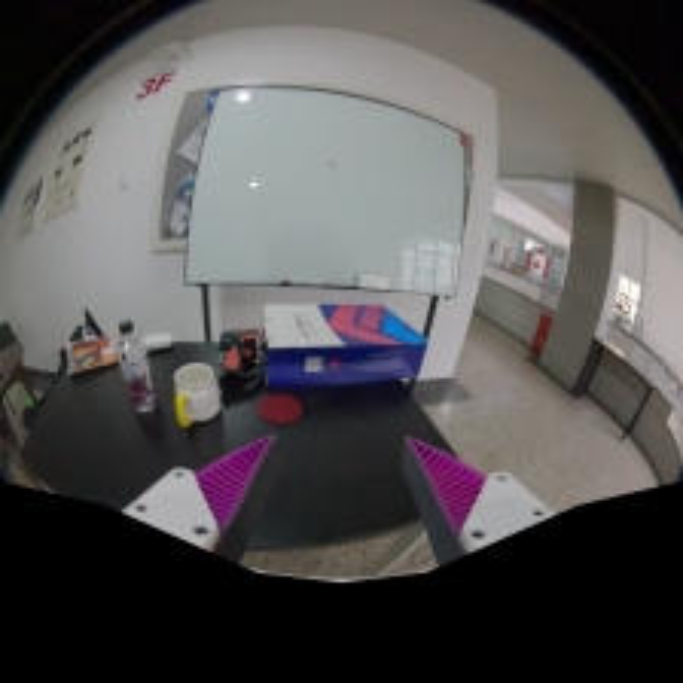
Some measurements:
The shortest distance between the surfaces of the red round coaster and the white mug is 3.0 inches.
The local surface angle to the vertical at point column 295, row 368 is 8 degrees.
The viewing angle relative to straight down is 66 degrees.
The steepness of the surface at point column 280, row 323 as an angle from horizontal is 4 degrees.
